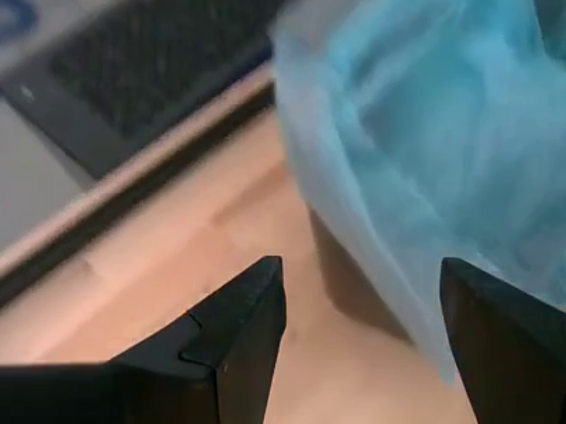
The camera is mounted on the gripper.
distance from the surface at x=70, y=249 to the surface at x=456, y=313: 38.7 centimetres.
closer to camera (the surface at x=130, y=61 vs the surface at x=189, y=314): The surface at x=189, y=314.
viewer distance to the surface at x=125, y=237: 42.1 centimetres.
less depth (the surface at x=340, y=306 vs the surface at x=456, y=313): The surface at x=456, y=313.
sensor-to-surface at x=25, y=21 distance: 146.0 centimetres.
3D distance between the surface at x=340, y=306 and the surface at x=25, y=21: 152.1 centimetres.
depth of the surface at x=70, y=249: 41.0 centimetres.
